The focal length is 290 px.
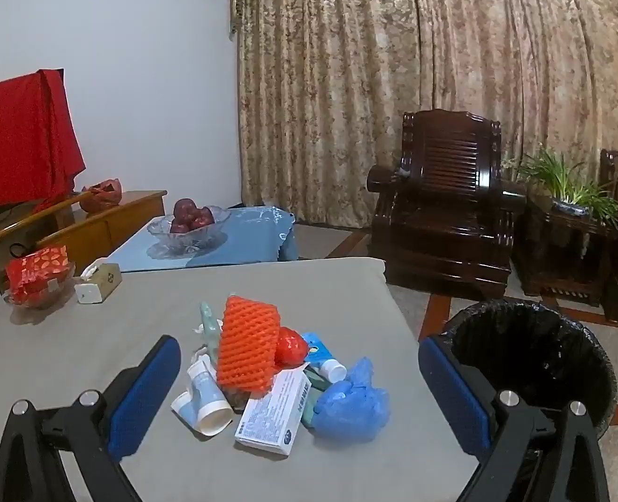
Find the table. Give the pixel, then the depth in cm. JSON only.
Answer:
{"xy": [64, 350], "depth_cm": 39.1}

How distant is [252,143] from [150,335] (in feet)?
8.05

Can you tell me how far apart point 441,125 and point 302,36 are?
1.40m

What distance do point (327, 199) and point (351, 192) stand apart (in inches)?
9.04

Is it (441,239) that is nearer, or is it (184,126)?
(441,239)

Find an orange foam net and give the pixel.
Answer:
(247, 346)

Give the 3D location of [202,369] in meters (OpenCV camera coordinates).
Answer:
(-0.130, 0.146, 0.317)

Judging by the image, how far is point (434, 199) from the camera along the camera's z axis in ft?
5.85

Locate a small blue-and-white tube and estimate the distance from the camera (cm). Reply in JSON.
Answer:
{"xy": [323, 360], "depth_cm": 38.5}

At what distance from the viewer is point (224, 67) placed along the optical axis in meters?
2.23

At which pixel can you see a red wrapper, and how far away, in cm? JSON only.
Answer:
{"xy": [292, 348], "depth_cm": 33.0}

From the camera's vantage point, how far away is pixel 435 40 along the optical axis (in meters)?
1.52

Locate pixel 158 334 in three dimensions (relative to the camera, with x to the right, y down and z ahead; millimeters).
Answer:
(-277, 153, 466)

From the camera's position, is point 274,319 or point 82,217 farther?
point 82,217

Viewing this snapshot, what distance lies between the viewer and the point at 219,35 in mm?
2056

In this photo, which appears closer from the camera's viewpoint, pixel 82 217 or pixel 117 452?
pixel 117 452

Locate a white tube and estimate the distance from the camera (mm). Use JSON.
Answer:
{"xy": [205, 397], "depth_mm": 283}

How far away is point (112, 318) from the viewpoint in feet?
1.65

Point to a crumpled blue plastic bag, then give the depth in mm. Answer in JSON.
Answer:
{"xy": [353, 399], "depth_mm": 283}

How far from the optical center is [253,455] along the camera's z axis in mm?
262

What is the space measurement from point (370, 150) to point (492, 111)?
104.0 centimetres

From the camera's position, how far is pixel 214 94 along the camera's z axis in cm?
220.4

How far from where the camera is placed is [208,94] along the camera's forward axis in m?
2.14
